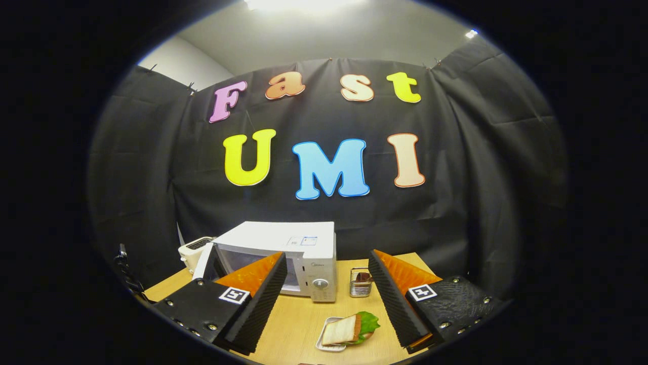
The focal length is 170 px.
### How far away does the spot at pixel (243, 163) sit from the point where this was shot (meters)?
About 0.746 m

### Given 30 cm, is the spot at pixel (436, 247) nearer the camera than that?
No

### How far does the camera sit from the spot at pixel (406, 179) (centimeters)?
About 72.5 cm

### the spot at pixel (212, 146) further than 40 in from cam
No

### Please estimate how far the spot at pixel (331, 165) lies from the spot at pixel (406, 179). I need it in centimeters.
About 37.7 cm

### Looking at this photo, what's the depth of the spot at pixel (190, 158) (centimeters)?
About 70.5 cm

